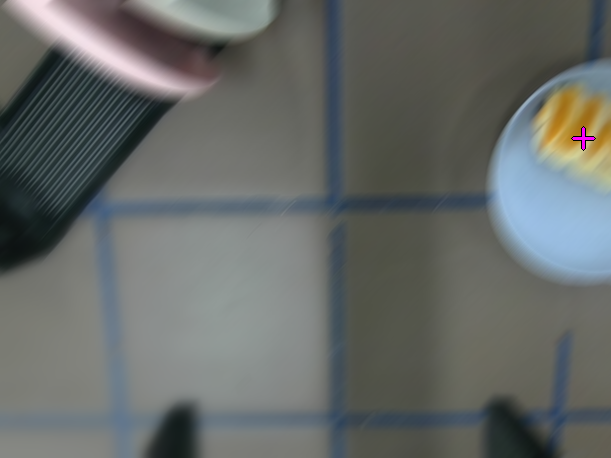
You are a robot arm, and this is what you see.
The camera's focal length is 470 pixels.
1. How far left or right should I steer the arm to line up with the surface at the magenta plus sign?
Just about 0.234 m to the right.
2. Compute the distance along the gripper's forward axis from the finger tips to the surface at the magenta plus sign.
0.268 m more.
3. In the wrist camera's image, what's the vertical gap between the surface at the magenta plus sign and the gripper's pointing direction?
It's 0.122 m up.
